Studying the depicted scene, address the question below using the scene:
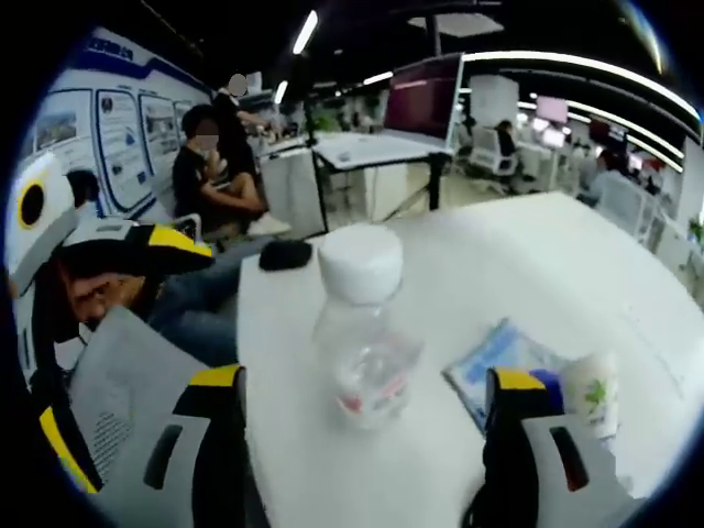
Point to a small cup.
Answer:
(592, 393)

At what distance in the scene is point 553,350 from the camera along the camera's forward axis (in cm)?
20.4

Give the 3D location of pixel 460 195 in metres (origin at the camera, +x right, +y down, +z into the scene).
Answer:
(1.214, -0.909, 2.655)

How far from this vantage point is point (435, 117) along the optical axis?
428mm

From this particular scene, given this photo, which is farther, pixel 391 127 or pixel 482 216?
pixel 391 127

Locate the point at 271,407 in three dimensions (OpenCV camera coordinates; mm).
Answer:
(-92, 140, 190)

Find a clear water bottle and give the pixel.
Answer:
[363, 336]

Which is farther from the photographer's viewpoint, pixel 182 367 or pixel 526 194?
pixel 526 194

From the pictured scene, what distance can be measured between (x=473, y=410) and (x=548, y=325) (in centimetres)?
17.2

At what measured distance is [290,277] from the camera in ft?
1.165

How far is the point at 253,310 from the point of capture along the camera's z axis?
300mm

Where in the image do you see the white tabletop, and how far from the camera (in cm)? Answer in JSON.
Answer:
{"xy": [550, 264], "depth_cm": 33.8}

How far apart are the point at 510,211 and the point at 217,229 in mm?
1527

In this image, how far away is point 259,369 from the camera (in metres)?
0.226

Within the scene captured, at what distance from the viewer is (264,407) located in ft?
0.622

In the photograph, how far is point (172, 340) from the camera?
473 mm

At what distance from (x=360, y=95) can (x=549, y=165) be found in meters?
3.782

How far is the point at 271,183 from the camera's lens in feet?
4.864

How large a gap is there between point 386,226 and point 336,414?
0.370m

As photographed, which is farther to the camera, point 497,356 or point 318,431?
point 497,356

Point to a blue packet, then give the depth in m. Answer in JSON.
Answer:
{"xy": [501, 358], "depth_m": 0.205}
